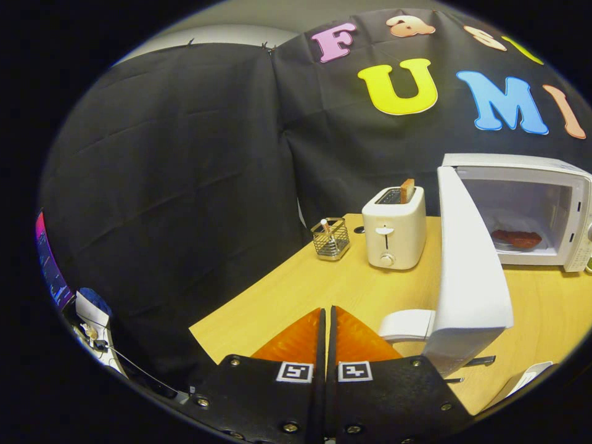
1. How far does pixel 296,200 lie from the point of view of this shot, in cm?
~101.0 cm.
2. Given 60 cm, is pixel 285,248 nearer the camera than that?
No.
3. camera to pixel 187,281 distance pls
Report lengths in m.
~0.700 m.
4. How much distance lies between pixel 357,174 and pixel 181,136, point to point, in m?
~0.753 m.
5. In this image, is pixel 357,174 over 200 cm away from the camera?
No.
